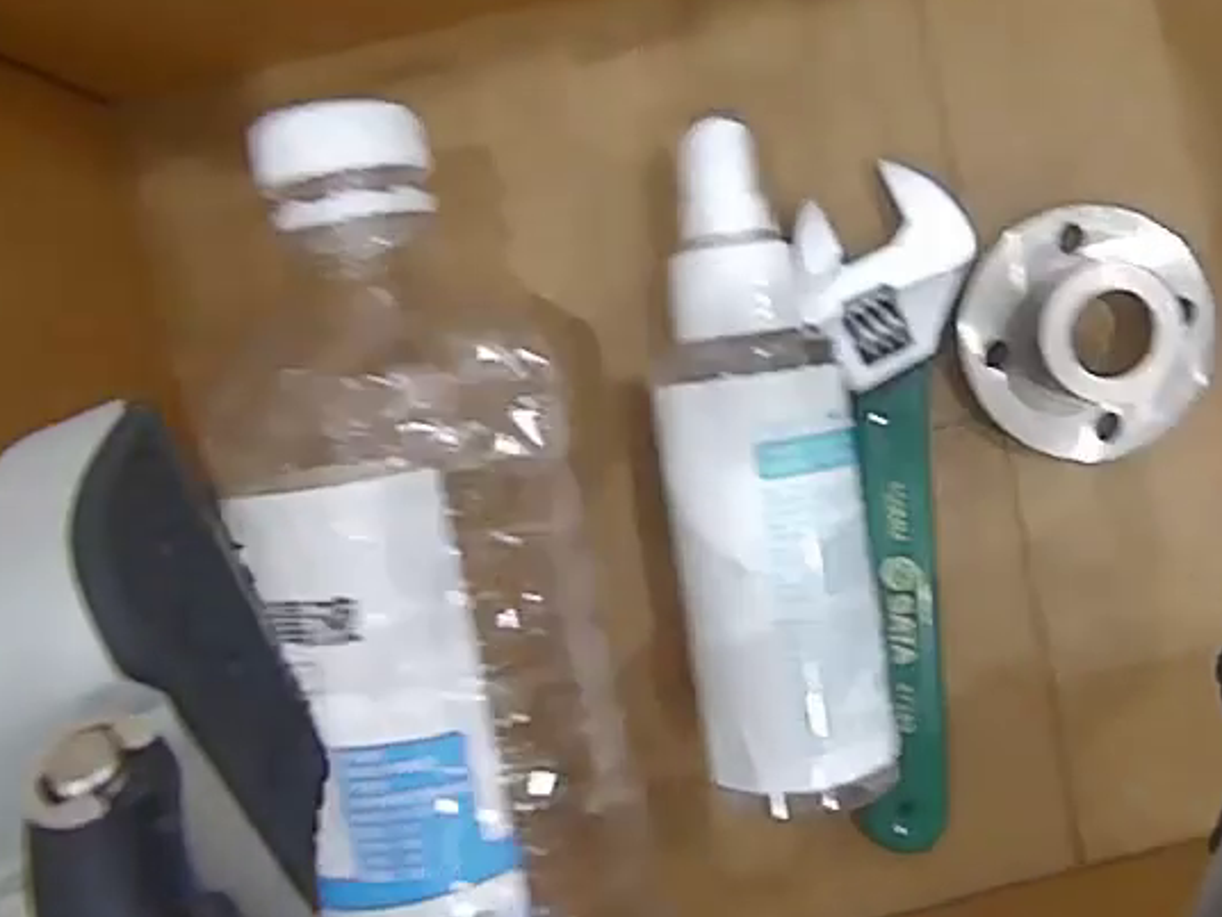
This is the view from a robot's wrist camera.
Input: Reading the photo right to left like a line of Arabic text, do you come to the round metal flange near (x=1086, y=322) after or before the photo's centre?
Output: before
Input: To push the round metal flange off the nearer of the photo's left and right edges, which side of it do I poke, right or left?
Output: left
